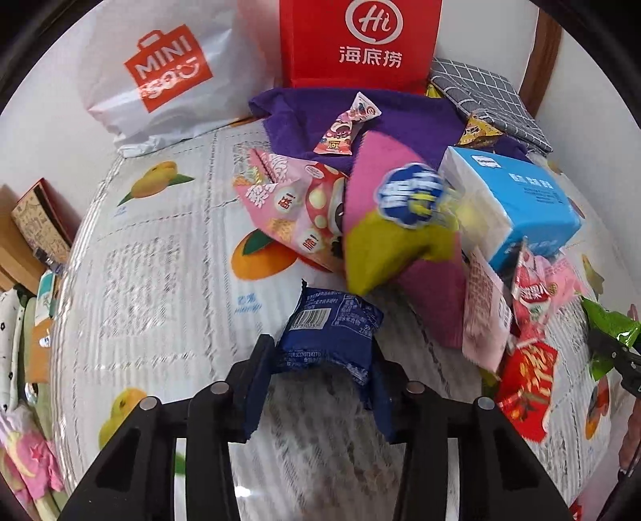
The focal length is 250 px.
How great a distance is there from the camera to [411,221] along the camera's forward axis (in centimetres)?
10.2

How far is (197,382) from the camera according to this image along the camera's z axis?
11.6cm

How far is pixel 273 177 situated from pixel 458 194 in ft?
0.45

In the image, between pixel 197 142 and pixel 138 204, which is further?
pixel 197 142

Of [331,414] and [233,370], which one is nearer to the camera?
[233,370]

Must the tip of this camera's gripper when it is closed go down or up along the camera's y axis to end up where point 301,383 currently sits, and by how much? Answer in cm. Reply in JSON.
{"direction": "down", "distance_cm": 2.0}

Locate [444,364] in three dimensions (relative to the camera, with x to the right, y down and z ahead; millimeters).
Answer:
(75, 50, 124)

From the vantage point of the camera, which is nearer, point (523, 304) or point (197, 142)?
point (523, 304)

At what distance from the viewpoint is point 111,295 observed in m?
0.14

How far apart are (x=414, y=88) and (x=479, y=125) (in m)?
0.14

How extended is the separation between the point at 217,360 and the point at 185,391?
0.03 meters

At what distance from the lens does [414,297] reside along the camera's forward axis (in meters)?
0.12

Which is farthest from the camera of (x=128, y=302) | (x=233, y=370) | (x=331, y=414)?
(x=128, y=302)

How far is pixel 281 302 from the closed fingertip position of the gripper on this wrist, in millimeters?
32

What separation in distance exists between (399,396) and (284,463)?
7.2 centimetres

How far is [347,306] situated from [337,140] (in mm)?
173

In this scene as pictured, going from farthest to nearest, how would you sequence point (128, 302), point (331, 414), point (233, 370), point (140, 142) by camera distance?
point (140, 142)
point (128, 302)
point (331, 414)
point (233, 370)

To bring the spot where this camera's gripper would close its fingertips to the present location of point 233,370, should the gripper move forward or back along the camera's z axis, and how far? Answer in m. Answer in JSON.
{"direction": "back", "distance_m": 0.042}

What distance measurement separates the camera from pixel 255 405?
3.04 inches

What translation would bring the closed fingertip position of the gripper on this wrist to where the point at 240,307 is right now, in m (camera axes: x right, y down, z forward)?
(-0.044, -0.018, 0.010)

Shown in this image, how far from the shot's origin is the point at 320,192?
11.8 cm

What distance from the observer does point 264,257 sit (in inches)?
6.28

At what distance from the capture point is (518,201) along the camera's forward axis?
0.396 feet

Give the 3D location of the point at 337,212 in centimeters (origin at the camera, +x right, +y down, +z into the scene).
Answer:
(1.1, -3.3, 12.1)

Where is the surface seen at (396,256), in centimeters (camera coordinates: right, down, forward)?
(3.7, -1.0, 10.9)

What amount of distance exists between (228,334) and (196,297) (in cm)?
3.4

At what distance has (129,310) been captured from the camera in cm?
13.5
